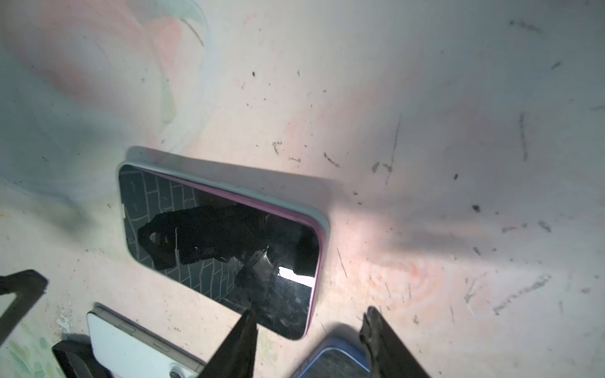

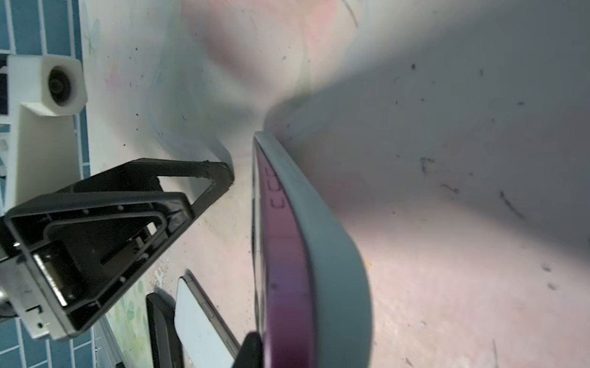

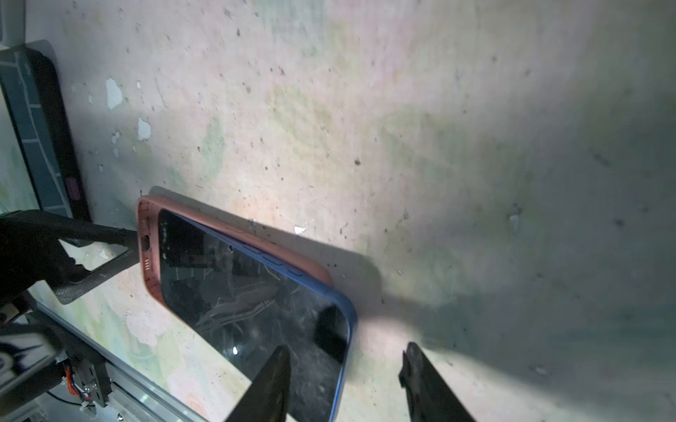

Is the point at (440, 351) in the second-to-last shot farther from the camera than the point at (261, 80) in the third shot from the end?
yes

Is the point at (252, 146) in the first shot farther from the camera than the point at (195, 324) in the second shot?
no

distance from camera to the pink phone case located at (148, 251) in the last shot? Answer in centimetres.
around 17.1 cm

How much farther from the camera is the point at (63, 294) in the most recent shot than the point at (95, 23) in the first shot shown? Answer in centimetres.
2.7 cm

